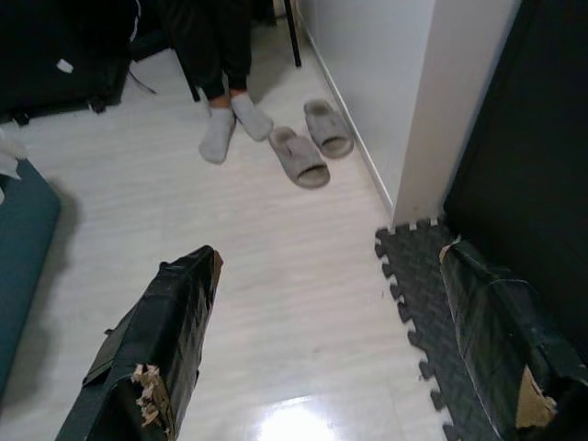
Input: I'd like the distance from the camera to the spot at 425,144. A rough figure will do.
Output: Depth: 71 cm.
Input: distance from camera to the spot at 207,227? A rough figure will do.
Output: Its depth is about 99 cm.
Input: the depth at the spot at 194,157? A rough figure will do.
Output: The camera is 117 cm from the spot at 194,157.
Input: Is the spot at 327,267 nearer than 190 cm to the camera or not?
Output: Yes
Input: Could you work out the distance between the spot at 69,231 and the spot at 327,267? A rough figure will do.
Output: My estimate is 73 cm.
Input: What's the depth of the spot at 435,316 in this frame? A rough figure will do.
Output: About 77 cm from the camera.
